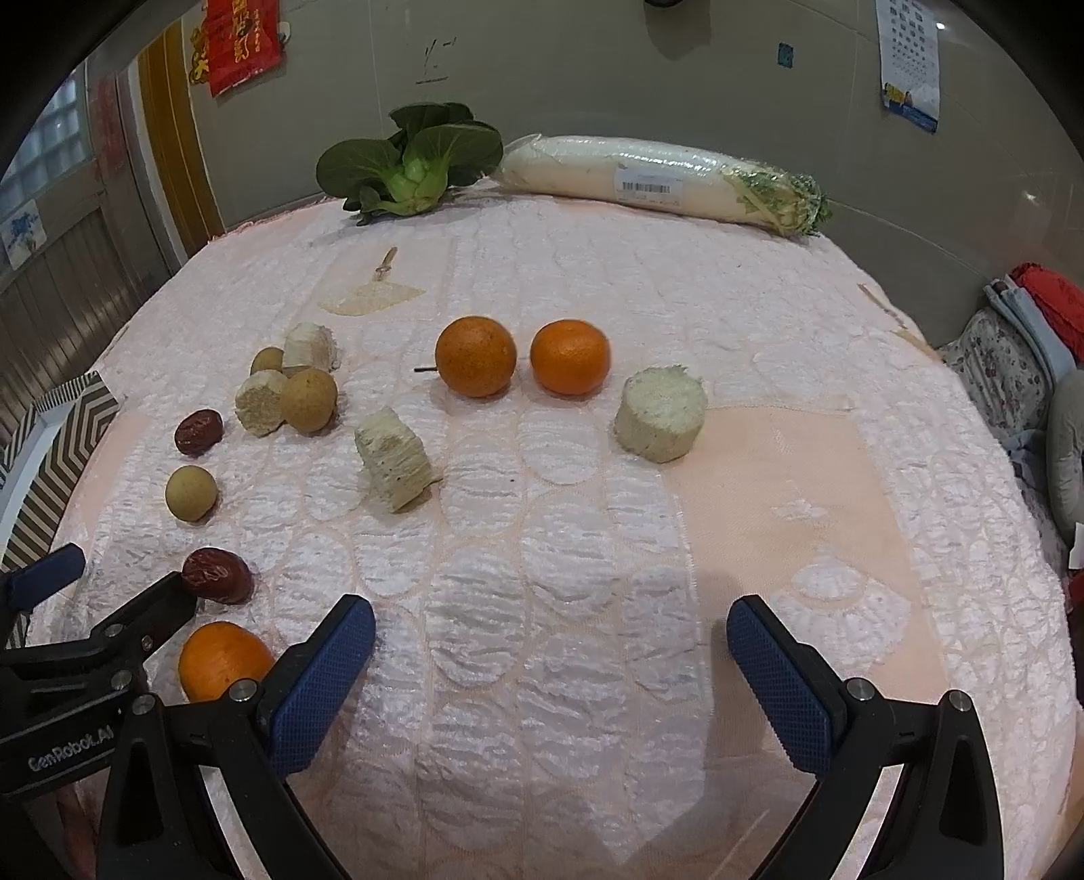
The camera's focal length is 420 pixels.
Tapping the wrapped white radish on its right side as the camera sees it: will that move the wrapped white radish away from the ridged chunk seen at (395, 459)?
no
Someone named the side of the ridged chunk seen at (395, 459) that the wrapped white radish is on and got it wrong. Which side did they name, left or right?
left
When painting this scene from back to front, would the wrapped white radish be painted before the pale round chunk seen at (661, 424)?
yes
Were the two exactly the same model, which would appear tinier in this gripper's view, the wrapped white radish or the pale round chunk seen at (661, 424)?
the wrapped white radish
